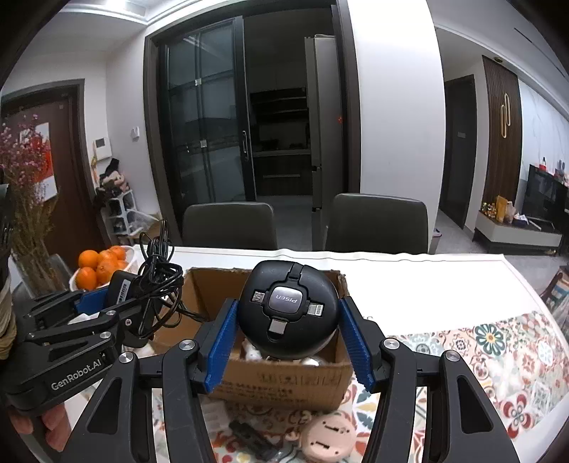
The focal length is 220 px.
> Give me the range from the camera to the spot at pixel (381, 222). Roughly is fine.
approximately 72 cm
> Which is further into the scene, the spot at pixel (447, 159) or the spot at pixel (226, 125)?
the spot at pixel (447, 159)
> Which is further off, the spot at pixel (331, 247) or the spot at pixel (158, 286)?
the spot at pixel (331, 247)
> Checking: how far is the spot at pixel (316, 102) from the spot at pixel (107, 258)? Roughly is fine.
approximately 148 cm
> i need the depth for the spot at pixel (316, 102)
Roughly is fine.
approximately 127 cm
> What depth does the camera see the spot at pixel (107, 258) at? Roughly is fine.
approximately 44 cm
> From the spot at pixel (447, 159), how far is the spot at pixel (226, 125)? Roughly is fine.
approximately 326 cm
